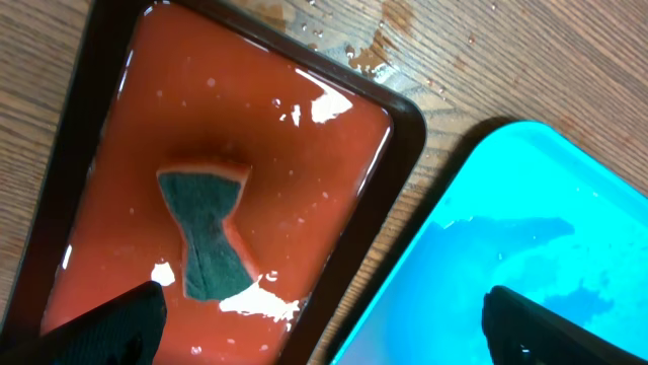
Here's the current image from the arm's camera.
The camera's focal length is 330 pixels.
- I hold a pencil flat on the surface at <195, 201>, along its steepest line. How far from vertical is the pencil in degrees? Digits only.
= 83
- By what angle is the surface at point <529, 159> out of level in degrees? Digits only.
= 2
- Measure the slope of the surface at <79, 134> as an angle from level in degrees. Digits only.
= 82
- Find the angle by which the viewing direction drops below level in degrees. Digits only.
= 68
